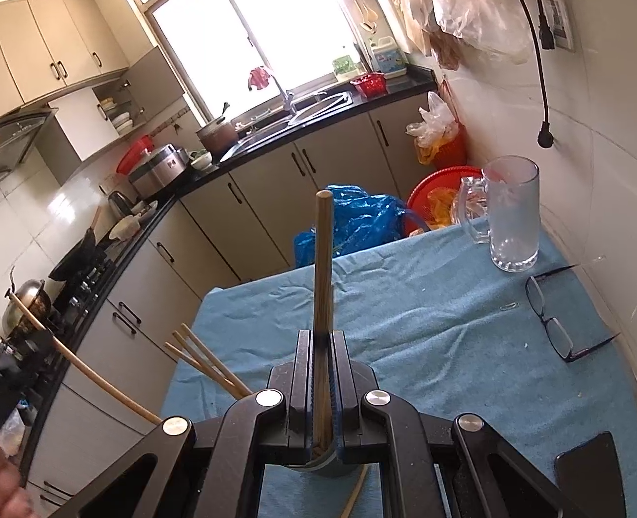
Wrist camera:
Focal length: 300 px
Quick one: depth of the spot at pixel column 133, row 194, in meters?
1.65 metres
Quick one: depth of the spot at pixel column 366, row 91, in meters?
1.20 metres
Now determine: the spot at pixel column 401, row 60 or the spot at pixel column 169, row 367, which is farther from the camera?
the spot at pixel column 401, row 60
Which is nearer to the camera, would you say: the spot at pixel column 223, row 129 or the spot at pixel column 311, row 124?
the spot at pixel column 311, row 124
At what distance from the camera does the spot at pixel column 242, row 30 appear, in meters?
1.41 metres
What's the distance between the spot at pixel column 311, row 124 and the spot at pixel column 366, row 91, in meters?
0.30 metres
